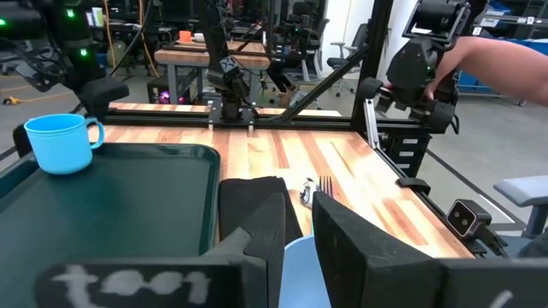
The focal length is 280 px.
which is deeper the point at x=228, y=247 or the point at x=58, y=204
=> the point at x=58, y=204
Work out which of the point at x=173, y=194 and the point at x=113, y=140 is closer to the camera.
=> the point at x=173, y=194
Relative to the camera, is the point at x=305, y=137 farther off than the point at x=451, y=240?
=> yep
How far does the point at x=195, y=62 lie from the point of view of this shot?
=> 174.8 cm
